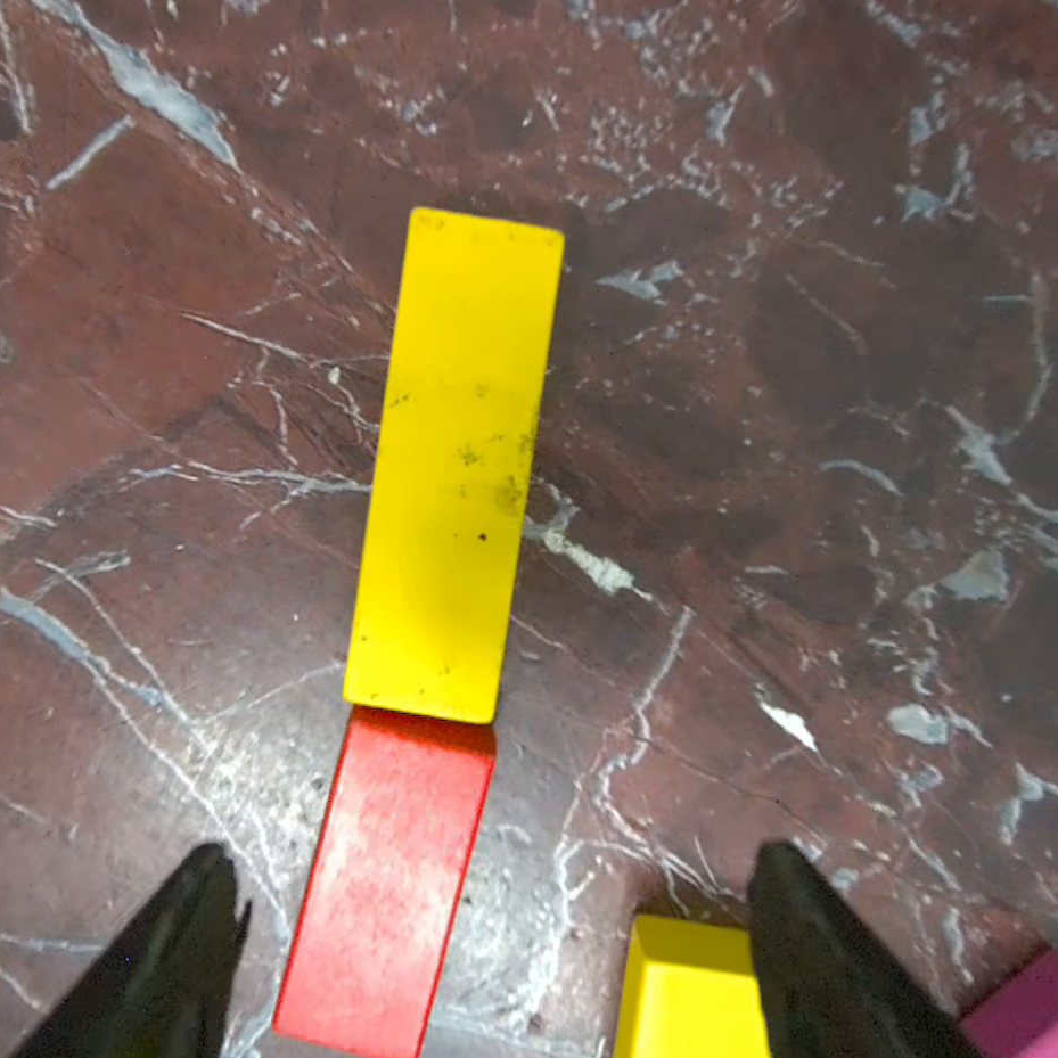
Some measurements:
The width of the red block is 1.1 inches.
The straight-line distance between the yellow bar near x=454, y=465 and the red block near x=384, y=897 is 3.1 inches.
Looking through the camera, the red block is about 5.9 inches away.
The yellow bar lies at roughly 5.8 inches from the camera.
